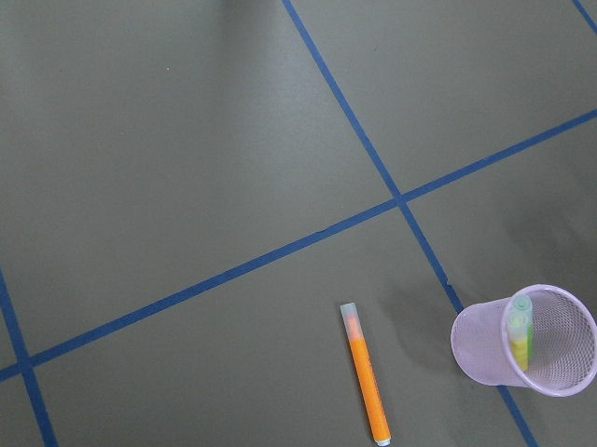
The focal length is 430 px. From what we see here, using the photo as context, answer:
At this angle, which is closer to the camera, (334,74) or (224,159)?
(224,159)

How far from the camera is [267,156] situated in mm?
476

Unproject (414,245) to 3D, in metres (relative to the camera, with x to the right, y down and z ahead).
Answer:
(0.126, 0.022, 0.471)

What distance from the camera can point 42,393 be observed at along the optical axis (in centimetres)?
38.2

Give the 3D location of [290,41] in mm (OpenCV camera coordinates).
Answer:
(-10, -223, 523)

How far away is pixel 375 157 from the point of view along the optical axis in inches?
19.47

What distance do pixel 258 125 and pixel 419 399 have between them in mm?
333

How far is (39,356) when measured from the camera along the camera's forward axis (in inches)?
15.35

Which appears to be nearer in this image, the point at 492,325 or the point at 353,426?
the point at 492,325

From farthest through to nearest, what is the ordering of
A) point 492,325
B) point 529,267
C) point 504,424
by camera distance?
point 529,267, point 504,424, point 492,325

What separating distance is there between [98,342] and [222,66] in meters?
0.324

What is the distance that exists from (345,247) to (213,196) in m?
0.149

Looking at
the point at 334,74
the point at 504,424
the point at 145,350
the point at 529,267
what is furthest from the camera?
the point at 334,74

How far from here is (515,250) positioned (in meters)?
0.486

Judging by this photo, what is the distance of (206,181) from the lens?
45.9 centimetres

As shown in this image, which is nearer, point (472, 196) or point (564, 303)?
point (564, 303)

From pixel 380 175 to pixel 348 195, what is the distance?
4.5 cm

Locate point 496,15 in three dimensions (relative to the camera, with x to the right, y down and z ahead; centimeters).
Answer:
(26.7, -28.4, 58.2)

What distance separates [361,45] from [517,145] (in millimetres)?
227

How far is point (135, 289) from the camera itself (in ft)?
1.372

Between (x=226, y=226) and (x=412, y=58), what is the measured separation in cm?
31.7

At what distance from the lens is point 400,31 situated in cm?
55.1

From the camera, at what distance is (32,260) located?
412mm
